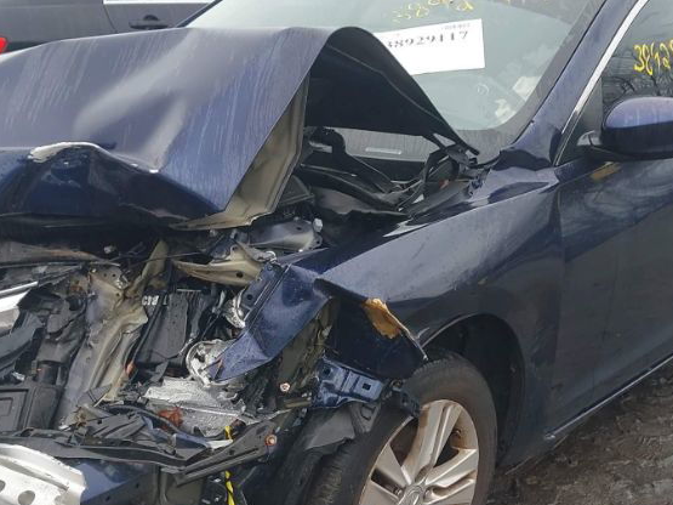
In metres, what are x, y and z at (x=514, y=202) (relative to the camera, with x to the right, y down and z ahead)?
(0.47, -0.13, 2.65)

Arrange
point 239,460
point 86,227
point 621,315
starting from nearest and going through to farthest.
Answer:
point 239,460 → point 86,227 → point 621,315

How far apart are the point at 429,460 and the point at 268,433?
0.61 m

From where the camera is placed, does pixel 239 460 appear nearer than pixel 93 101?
Yes

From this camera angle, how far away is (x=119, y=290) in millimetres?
2328

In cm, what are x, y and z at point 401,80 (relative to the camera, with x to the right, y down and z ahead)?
(17, -44, 251)

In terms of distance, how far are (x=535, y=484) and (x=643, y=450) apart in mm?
496

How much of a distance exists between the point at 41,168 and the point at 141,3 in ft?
13.9

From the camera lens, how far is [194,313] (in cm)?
233

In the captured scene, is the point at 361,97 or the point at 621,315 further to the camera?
the point at 621,315

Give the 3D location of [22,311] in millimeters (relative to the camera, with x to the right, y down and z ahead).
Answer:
(-716, 134, 2237)

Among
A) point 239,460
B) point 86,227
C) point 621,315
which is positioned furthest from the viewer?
point 621,315

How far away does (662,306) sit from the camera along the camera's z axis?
10.9 ft

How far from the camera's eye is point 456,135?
268cm

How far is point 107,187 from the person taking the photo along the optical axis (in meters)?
2.27

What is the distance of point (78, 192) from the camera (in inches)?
90.6

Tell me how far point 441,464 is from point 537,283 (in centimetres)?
55

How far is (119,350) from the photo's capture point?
2273 mm

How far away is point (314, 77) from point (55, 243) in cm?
78

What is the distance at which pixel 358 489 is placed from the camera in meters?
2.32

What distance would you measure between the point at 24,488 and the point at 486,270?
1228 mm

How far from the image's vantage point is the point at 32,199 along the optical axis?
7.63ft

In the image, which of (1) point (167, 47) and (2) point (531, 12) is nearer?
(1) point (167, 47)
